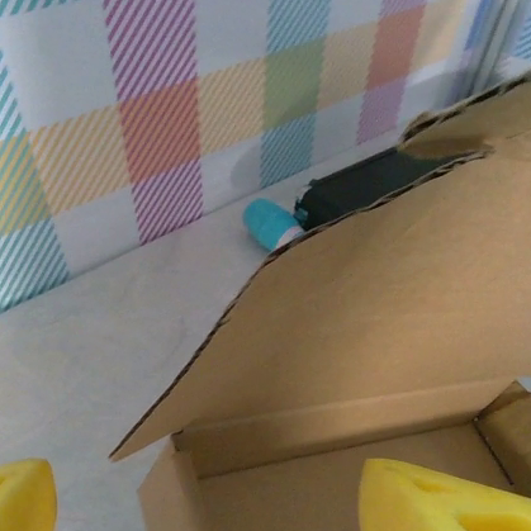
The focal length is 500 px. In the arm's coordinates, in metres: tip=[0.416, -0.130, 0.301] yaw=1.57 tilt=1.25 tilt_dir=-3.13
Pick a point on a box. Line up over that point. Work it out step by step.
Box: at (380, 337)
Going straight down, the gripper lands: below the picture
Error right in the picture ≈ 0.062 m
Error up in the picture ≈ 0.078 m
Picture right, in the arm's axes = (cos(yaw), sin(yaw)) = (cos(1.57), sin(1.57)) = (0.001, 1.000)
Picture up, in the arm's axes = (-sin(yaw), cos(yaw)) = (-1.000, 0.001)
Move = error right × picture right + error up × picture up = 0.062 × (0.001, 1.000) + 0.078 × (-1.000, 0.001) = (-0.078, 0.062) m
New position = tip + move = (0.416, -0.130) + (-0.078, 0.062) = (0.338, -0.068) m
Distance to move = √((-0.078)² + 0.062²) = 0.100 m
Lined up to begin with (within 0.02 m)? 0.100 ≥ 0.02, so no
